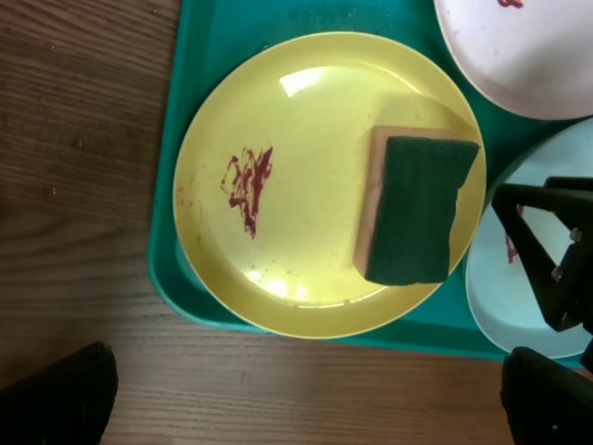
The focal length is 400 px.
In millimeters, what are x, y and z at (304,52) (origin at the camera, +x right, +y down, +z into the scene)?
(4, -91, 214)

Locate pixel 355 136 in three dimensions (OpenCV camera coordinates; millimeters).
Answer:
(36, -52, 242)

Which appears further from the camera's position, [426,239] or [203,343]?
[203,343]

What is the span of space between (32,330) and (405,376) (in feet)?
0.882

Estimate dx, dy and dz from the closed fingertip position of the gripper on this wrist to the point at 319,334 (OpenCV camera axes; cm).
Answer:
(1.3, 4.0, 17.2)

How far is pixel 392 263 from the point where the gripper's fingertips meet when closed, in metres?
0.158

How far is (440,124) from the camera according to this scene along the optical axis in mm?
241

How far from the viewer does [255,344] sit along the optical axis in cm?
28.8

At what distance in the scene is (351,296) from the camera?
0.279m

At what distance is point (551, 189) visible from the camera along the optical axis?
188 mm

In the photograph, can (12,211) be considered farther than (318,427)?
No

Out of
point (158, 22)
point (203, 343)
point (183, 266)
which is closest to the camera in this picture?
point (158, 22)

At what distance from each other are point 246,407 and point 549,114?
29.3 centimetres

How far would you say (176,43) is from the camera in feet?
0.707

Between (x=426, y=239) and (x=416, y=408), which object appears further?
(x=416, y=408)

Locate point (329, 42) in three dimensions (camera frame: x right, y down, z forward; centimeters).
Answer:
(1.7, -9.5, 21.1)

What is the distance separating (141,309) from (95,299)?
2.8cm

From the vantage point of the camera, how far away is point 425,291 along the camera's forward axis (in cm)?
26.3

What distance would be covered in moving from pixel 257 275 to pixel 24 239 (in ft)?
0.458

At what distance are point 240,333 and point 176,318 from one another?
4.5cm

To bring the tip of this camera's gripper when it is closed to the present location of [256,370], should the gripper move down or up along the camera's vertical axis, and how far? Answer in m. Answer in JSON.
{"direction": "down", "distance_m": 0.075}

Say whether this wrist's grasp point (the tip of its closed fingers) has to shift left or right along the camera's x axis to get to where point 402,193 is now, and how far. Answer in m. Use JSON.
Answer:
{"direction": "right", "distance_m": 0.058}

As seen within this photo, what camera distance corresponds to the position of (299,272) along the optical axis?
10.60 inches

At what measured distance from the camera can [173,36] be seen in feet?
0.703

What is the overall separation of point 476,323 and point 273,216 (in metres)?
0.165

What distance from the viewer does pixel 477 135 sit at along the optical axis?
22.9 centimetres

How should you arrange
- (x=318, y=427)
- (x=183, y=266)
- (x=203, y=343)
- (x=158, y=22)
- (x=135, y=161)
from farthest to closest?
(x=318, y=427) → (x=203, y=343) → (x=183, y=266) → (x=135, y=161) → (x=158, y=22)
